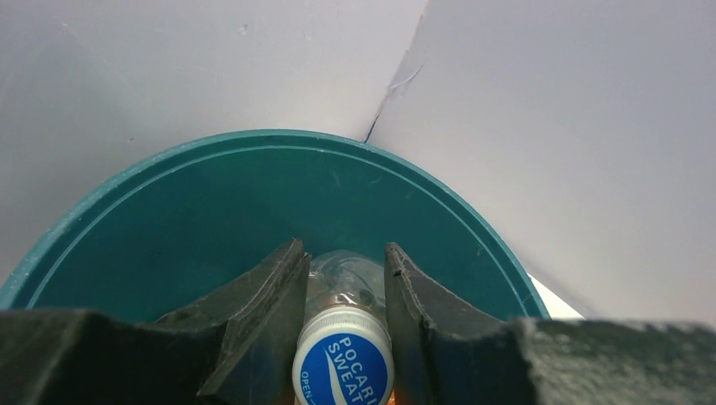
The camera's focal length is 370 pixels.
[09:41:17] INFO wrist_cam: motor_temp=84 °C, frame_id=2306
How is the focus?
The middle of the photo is fairly sharp, while the nearest parts of the gripper are blurry.
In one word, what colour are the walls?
White
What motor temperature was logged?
84 °C
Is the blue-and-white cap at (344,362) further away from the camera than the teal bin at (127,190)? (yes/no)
no
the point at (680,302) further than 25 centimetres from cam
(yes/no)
yes
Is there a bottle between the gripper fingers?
Yes, there is.
